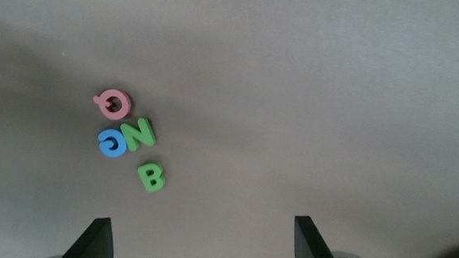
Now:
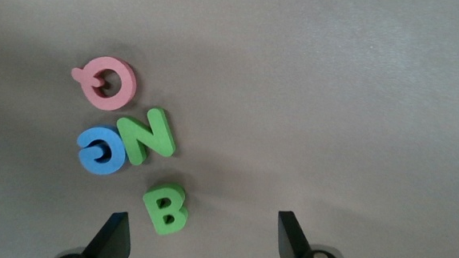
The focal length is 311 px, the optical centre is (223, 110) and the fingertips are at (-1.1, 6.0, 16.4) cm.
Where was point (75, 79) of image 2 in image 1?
[95, 102]
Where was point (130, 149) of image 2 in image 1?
[129, 142]
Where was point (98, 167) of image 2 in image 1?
[110, 153]
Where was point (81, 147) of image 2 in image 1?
[100, 141]
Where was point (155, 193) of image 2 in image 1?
[144, 167]
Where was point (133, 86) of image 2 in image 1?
[128, 105]
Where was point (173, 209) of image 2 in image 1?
[155, 176]
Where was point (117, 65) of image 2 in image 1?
[119, 94]
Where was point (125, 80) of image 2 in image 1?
[124, 102]
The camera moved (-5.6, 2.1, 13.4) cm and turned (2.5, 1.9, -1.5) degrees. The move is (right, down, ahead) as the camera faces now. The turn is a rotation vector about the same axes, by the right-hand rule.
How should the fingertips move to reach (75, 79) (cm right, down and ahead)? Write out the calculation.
In image 1: (95, 102)
Lens distortion: small
With the camera's turn undone = (95, 102) rotated by (-2.5, -1.9, 1.5) degrees = (83, 112)
Disparity in y = 112 - 79 = 33 px
Pixels from centre = 112 - 110 = 2 px
Depth = (focal length × move down - pixels from centre × move ahead) / disparity = (311 × 2.1 - 2 × 13.4) / 33 = (653.1 - 26.8) / 33 = 626.3 / 33 = 19.0 cm
Right of the camera = (x - centre x) × depth / focal length = (75 - 223) × 19.0 / 311 = -9.0 cm
Down from the camera = (y - centre y) × depth / focal length = (79 - 110) × 19.0 / 311 = -1.9 cm
Offset = (right, down, depth) - fingertips = (-9.0, -1.9, 19.0) - (-1.1, 6.0, 16.4) = (-7.9, -7.9, 2.6) cm
Between the fingers? no
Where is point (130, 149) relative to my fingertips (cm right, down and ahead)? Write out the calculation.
In image 1: (129, 142)
Lens distortion: small, but the shift is too small to rely on once the turn is undone
Depth by eye ≈ 19.4 cm
Right of the camera = (x - centre x) × depth / focal length = (130 - 223) × 19.4 / 311 = -5.8 cm
Down from the camera = (y - centre y) × depth / focal length = (149 - 110) × 19.4 / 311 = 2.4 cm
Offset = (right, down, depth) - fingertips = (-5.8, 2.4, 19.4) - (-1.1, 6.0, 16.4) = (-4.7, -3.6, 3.0) cm
Between the fingers? no
